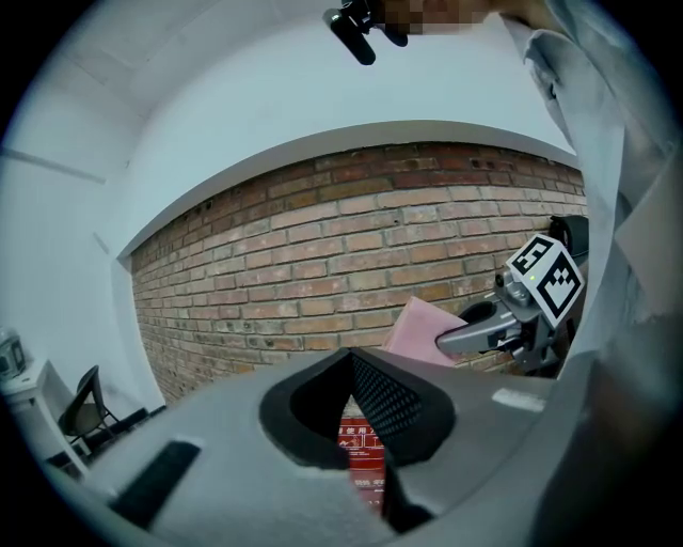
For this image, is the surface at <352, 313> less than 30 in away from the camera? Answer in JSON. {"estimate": true}
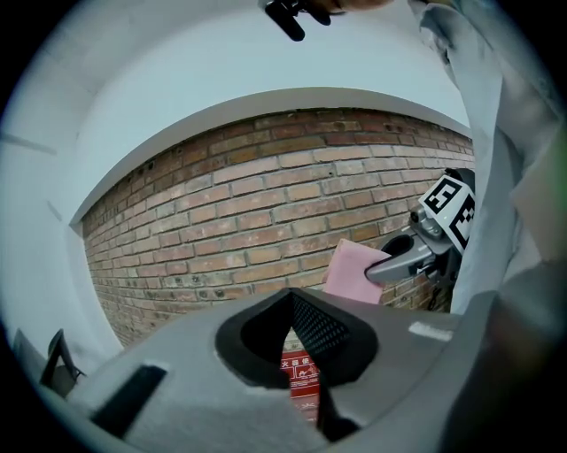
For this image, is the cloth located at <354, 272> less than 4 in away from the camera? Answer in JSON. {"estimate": false}
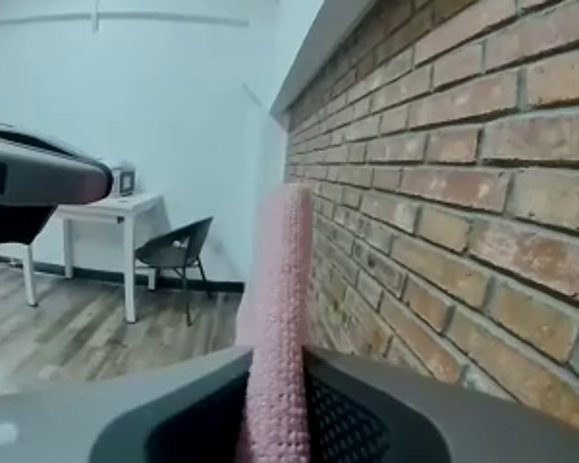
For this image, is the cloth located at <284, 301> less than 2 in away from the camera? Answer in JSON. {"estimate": false}
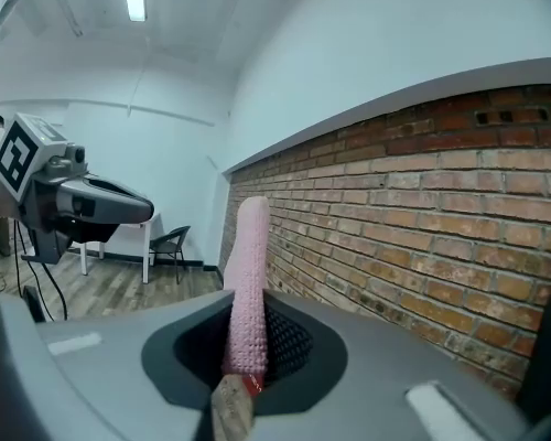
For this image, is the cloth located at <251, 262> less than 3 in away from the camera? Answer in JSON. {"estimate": false}
